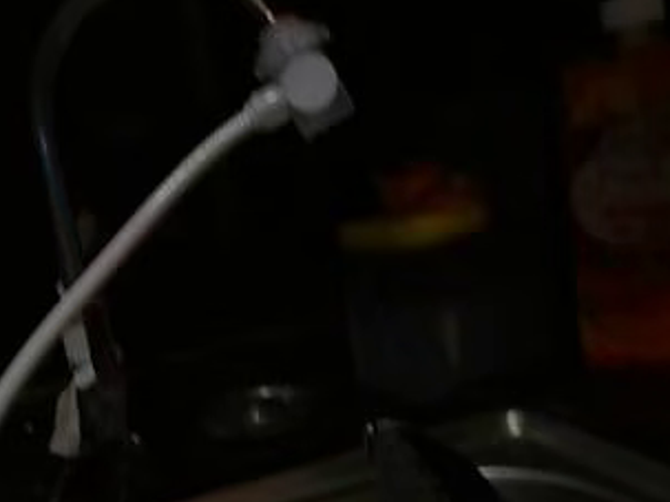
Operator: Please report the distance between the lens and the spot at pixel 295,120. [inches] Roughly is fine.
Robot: Depth: 19 inches.
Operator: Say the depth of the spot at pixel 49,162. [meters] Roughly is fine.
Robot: Looks like 0.51 meters.
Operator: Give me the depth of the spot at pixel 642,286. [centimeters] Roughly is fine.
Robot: The spot at pixel 642,286 sits about 57 centimeters away.
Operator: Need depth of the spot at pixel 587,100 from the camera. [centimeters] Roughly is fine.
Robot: Roughly 57 centimeters.
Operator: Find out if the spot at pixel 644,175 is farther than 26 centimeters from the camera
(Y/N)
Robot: Y
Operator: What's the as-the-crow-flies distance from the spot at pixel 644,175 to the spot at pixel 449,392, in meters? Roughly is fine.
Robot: Best guess: 0.18 meters.
